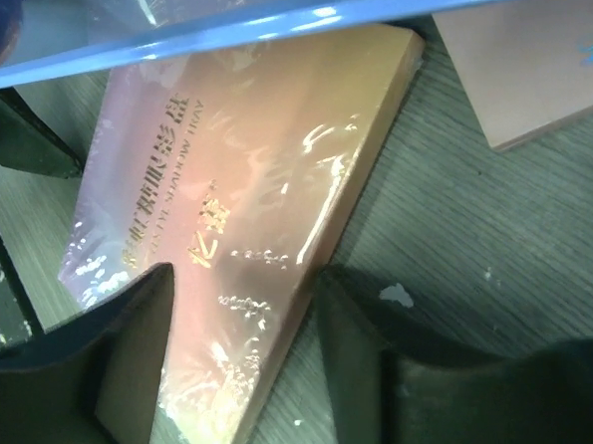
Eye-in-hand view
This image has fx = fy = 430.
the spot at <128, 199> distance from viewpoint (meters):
0.189
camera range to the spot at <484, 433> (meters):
0.048
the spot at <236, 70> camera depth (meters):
0.152
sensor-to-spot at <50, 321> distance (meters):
0.263
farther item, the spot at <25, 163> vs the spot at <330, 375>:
spot at <25, 163>
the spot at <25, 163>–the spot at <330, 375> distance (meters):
0.227
